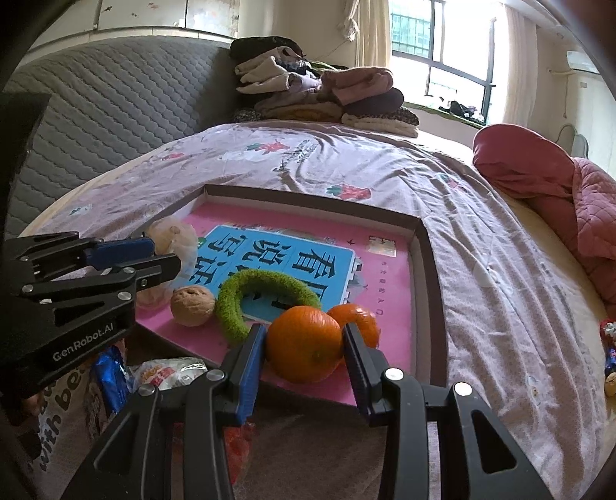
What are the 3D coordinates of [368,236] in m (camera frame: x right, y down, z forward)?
(0.072, -0.038, 0.263)

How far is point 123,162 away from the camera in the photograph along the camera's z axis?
58.2 centimetres

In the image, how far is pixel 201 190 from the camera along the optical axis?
0.309 m

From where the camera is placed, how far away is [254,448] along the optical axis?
0.338ft

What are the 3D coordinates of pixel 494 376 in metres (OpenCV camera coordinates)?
(0.150, 0.085, 0.128)

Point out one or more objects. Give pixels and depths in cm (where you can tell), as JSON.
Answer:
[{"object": "fuzzy green ring", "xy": [266, 298]}, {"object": "round orange tangerine", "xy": [304, 349], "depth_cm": 10.2}]

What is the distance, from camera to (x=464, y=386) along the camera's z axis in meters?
0.062

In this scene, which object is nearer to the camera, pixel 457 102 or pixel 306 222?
pixel 306 222

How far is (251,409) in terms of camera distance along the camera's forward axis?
0.073 metres

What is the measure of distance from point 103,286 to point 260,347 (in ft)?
0.271

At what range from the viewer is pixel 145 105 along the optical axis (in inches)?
22.90

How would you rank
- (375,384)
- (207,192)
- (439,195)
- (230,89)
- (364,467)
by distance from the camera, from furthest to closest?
(230,89), (439,195), (207,192), (364,467), (375,384)

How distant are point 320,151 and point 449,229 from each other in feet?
1.179

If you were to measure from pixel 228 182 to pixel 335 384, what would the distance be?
360mm

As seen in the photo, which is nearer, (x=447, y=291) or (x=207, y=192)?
(x=447, y=291)

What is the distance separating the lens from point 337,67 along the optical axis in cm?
182.5

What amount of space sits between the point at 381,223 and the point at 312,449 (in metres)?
0.242

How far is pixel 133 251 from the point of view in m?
0.135
